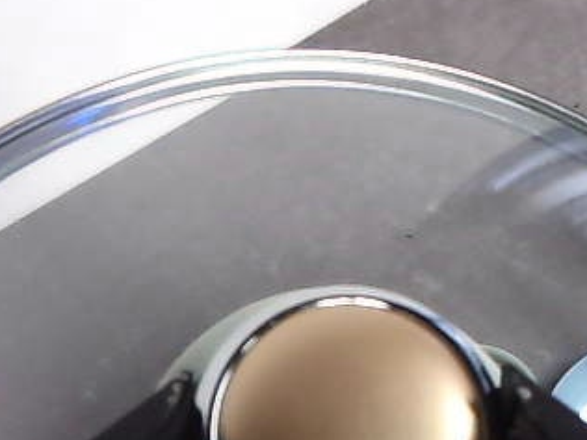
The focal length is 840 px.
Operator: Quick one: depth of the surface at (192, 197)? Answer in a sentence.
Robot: The camera sees the surface at (192, 197) at a depth of 798 millimetres.
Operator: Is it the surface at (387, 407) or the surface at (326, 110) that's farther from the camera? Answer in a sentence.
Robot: Ranking the surface at (387, 407) and the surface at (326, 110) by depth, the farther comes out as the surface at (326, 110).
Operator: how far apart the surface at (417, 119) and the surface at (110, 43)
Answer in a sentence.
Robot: Measured point to point, the surface at (417, 119) and the surface at (110, 43) are 300 millimetres apart.
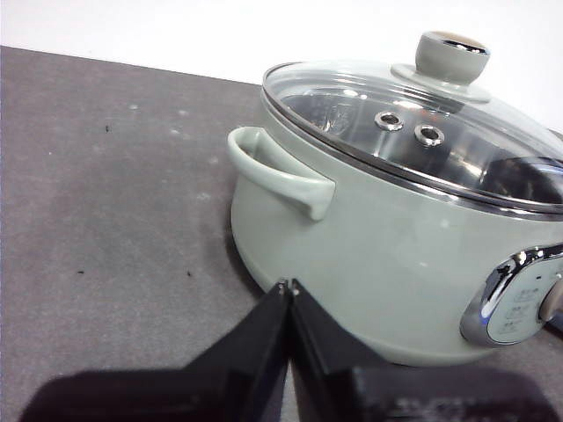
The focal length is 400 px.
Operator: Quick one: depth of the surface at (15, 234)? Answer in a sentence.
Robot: The camera sees the surface at (15, 234) at a depth of 296 millimetres.
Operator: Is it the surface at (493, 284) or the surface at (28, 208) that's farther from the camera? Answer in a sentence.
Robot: Ranking the surface at (493, 284) and the surface at (28, 208) by depth, the farther comes out as the surface at (28, 208).
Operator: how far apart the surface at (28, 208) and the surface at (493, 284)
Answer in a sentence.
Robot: Measured point to point, the surface at (28, 208) and the surface at (493, 284) are 338 millimetres apart.
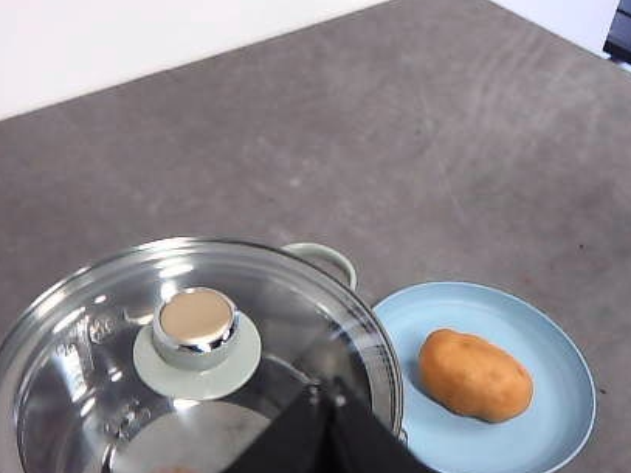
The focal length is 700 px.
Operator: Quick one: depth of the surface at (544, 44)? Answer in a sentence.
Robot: The camera sees the surface at (544, 44) at a depth of 1093 millimetres.
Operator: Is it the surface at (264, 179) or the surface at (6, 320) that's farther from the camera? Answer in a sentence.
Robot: Ranking the surface at (264, 179) and the surface at (6, 320) by depth, the farther comes out as the surface at (264, 179).
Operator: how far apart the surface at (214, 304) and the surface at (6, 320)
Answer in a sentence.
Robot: Measured point to point, the surface at (214, 304) and the surface at (6, 320) are 307 millimetres apart.
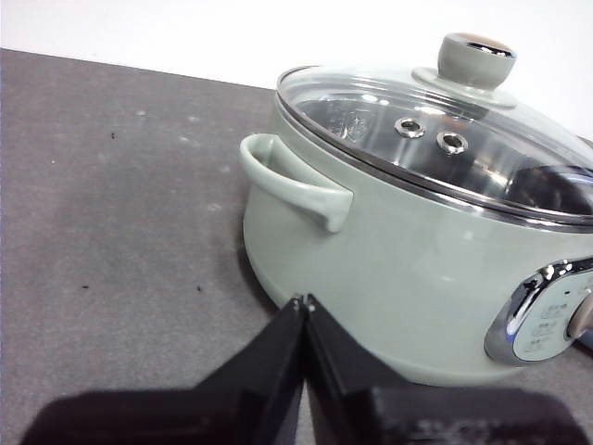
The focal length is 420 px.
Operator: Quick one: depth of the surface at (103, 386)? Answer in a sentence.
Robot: The camera sees the surface at (103, 386) at a depth of 227 millimetres.
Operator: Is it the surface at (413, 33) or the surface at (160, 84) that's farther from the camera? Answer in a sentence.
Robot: Ranking the surface at (413, 33) and the surface at (160, 84) by depth, the farther comes out as the surface at (413, 33).
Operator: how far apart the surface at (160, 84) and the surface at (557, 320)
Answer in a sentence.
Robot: Measured point to point, the surface at (160, 84) and the surface at (557, 320) are 612 millimetres apart.
